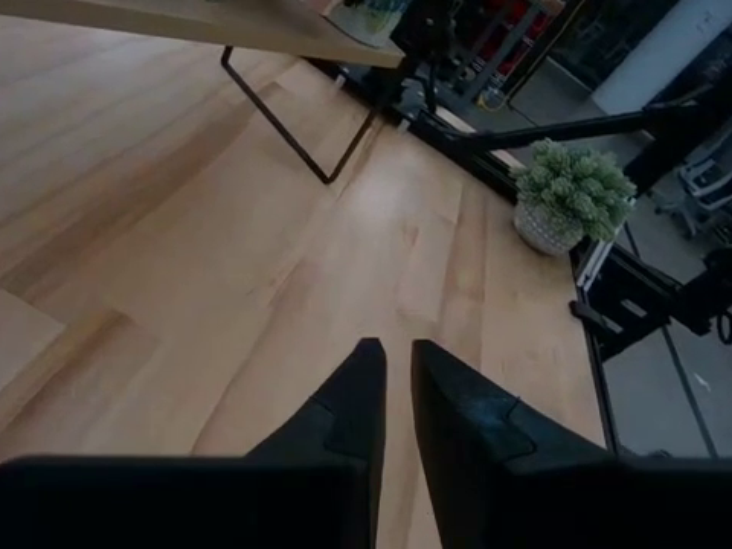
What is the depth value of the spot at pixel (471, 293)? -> Roughly 51.6cm.
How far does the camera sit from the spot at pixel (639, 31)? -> Roughly 423.7cm.
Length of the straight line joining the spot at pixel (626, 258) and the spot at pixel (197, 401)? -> Roughly 69.4cm.
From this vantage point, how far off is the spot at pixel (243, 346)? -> Roughly 32.3cm.
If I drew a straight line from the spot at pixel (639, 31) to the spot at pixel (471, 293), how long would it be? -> Roughly 482.4cm.
